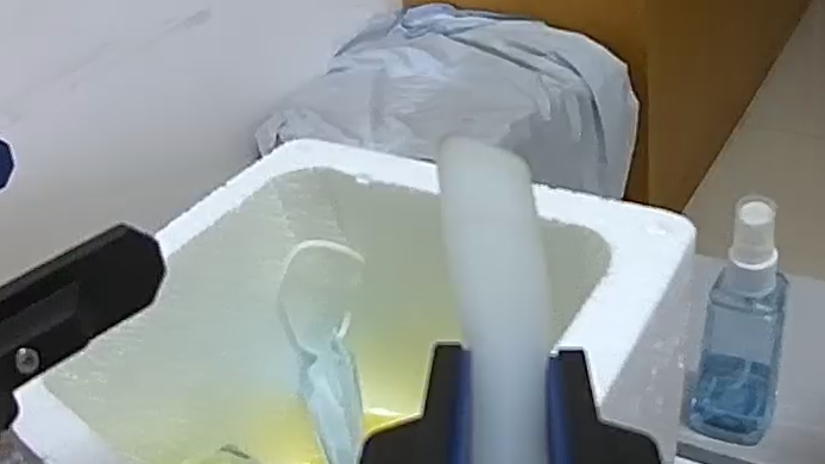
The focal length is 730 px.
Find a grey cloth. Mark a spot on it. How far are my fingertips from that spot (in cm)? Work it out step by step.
Where the fingertips would meet: at (513, 382), depth: about 12.9 cm
Grey cloth: at (430, 71), depth: about 137.1 cm
Ahead = object depth - fingertip depth = 137.1 - 12.9 = 124.2 cm
Right of the fingertips: about -14.6 cm
Down from the fingertips: about -24.3 cm
Total distance = sqrt(ahead^2 + right^2 + down^2) = sqrt(124.2^2 + (-14.6)^2 + (-24.3)^2) = 127.4 cm
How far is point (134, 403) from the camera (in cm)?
22.8
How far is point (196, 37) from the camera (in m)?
1.166
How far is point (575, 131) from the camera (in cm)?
128.4
